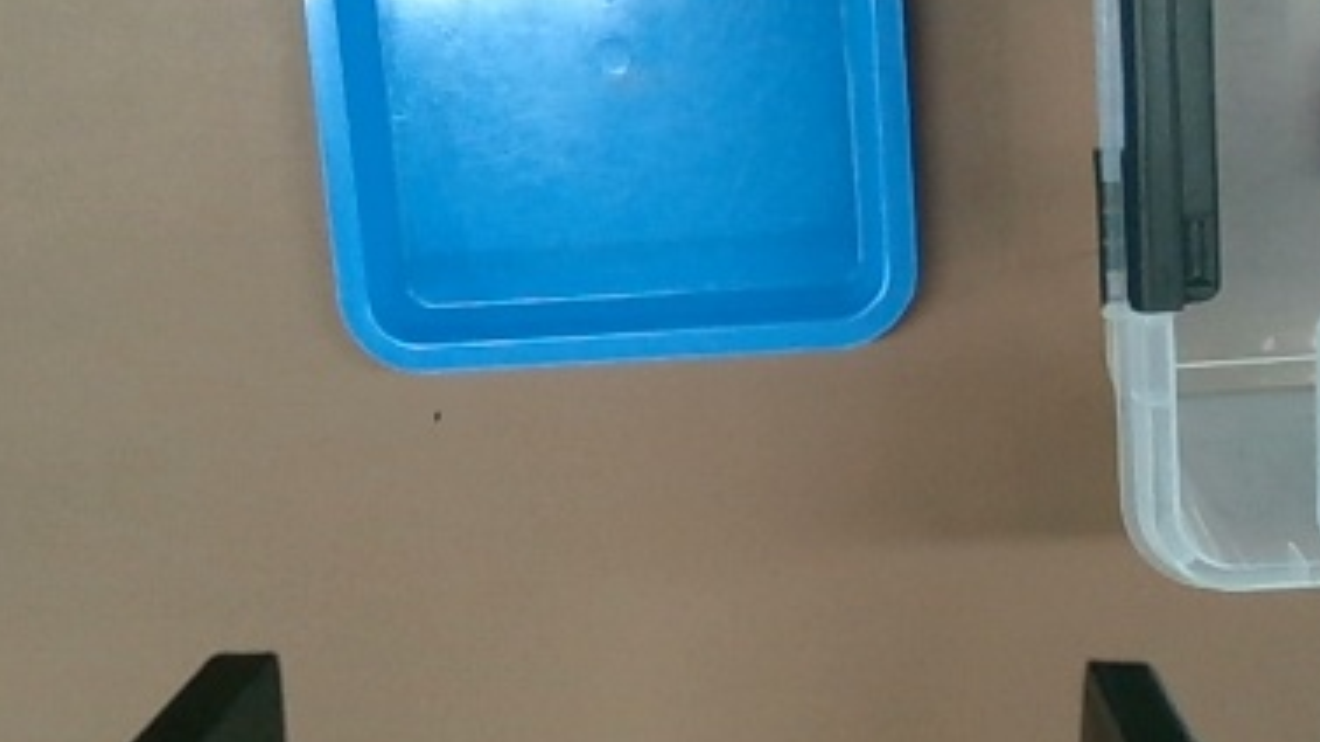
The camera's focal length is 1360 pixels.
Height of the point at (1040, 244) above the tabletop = 0 in
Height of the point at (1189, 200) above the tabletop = 7 in
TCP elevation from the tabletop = 19 in
